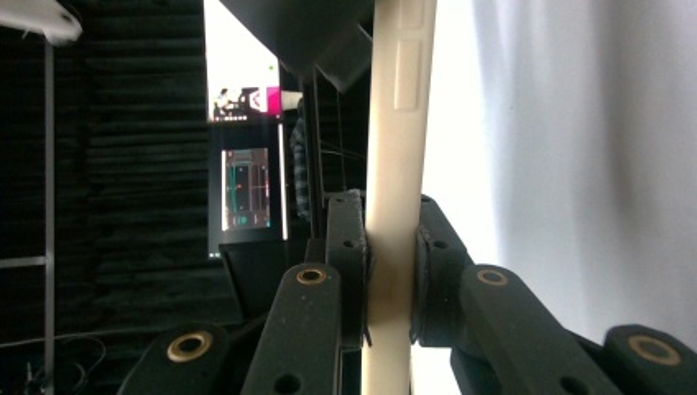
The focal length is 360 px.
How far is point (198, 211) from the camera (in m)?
1.852
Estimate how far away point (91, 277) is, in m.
1.800
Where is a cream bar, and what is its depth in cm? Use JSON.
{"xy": [398, 124], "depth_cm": 8.2}
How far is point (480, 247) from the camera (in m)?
0.239
